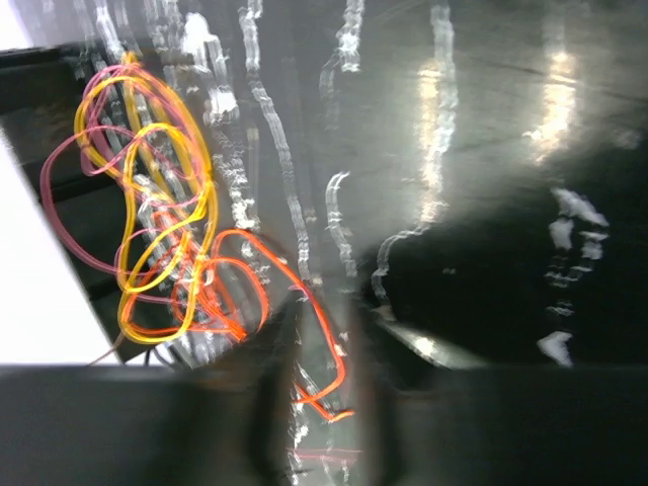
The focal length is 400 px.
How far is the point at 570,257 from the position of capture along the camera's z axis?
80 mm

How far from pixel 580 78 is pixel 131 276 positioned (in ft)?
1.595

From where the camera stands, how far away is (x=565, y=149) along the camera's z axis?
0.073m

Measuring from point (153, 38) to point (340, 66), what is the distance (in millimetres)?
143

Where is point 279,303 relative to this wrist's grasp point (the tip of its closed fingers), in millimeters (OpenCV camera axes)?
(-24, 10, 62)

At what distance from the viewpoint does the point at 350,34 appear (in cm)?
10.1

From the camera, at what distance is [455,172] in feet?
0.306

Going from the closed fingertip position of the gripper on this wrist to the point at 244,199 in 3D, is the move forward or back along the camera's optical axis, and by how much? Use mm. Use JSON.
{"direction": "forward", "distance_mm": 44}

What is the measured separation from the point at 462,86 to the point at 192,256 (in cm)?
26.6

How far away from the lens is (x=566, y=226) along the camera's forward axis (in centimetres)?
7.8

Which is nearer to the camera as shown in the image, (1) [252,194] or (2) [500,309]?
(2) [500,309]

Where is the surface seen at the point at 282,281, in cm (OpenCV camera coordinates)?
(-2.2, 1.7, 19.6)

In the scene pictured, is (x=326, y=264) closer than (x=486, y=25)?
No

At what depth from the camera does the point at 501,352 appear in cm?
10.5

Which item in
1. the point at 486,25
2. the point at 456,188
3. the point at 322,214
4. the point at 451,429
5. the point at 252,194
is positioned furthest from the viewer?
the point at 252,194

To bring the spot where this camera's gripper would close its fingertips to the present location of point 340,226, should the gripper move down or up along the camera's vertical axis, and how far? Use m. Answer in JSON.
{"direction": "up", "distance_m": 0.027}

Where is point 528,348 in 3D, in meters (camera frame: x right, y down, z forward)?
(0.049, 0.025, 0.097)

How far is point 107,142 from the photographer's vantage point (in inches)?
15.02

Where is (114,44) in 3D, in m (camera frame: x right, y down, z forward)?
(-0.137, -0.131, 0.252)

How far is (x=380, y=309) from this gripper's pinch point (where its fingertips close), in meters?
0.022

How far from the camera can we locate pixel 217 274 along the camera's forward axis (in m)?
0.279

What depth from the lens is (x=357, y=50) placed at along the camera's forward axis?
10.1cm

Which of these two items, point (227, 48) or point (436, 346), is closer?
point (436, 346)

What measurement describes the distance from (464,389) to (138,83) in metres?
0.272

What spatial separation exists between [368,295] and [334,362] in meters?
0.060

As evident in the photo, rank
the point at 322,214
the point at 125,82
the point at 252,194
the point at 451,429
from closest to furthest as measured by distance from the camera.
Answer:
1. the point at 451,429
2. the point at 322,214
3. the point at 252,194
4. the point at 125,82
